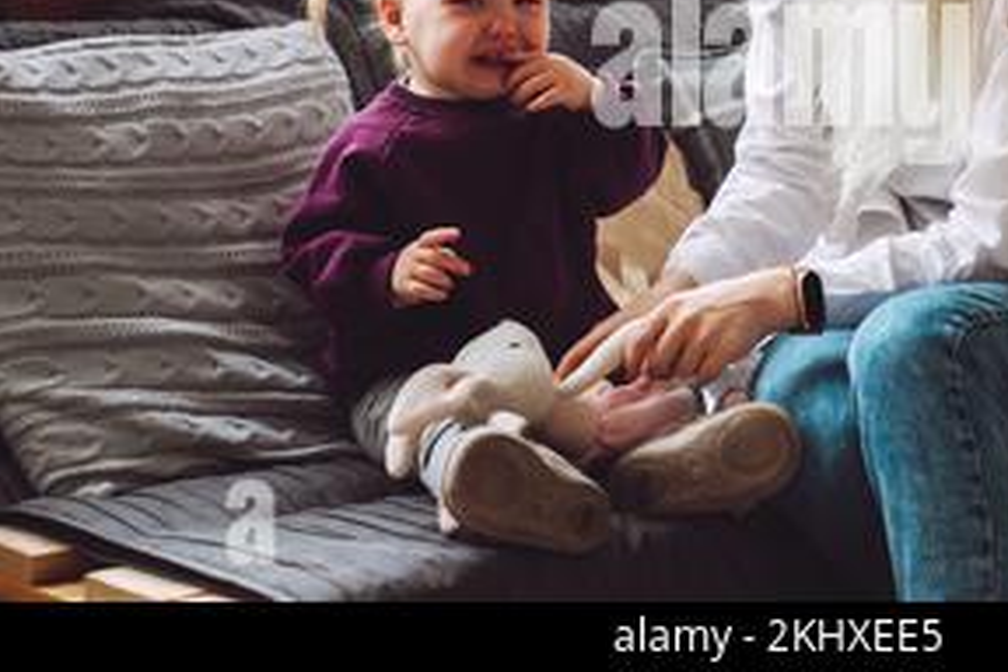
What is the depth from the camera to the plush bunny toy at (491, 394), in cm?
203.9
